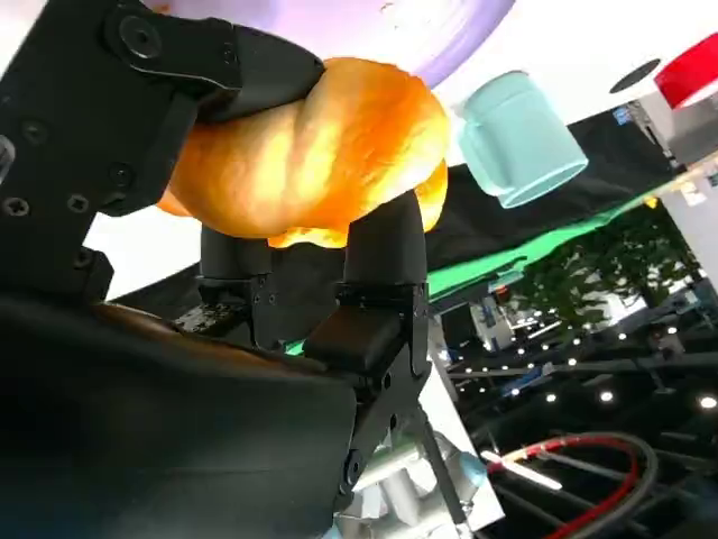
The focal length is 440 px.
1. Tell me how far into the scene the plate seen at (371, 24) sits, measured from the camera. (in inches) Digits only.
9
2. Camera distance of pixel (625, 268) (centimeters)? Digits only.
397
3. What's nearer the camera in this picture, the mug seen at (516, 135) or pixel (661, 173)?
mug seen at (516, 135)
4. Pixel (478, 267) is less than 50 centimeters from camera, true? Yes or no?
No
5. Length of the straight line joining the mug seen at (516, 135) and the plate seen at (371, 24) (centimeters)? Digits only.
17
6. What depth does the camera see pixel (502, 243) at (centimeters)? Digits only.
87
